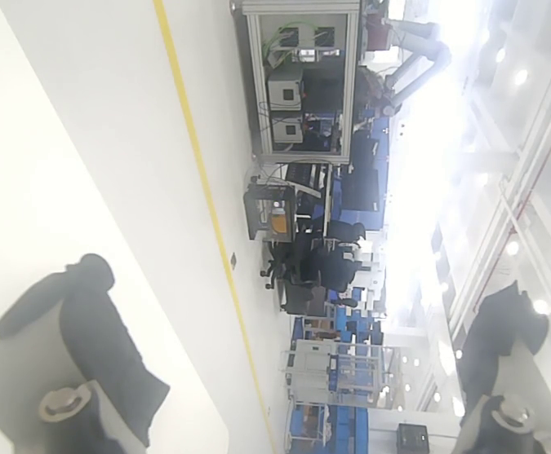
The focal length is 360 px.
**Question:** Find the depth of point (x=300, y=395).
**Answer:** 6.099 meters

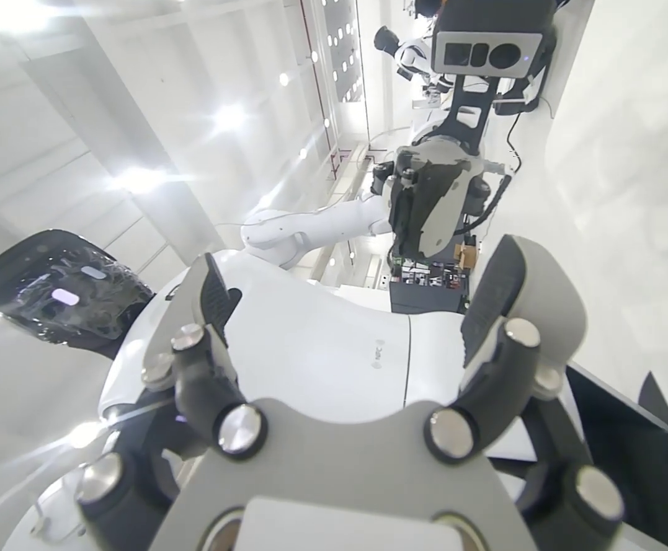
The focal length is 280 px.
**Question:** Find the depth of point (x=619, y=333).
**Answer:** 1.299 meters

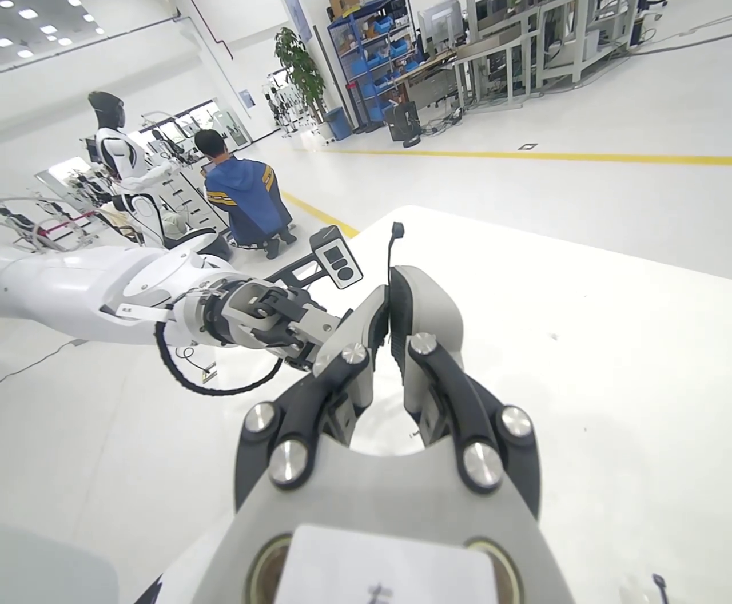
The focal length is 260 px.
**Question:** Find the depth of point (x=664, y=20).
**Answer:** 3.208 meters

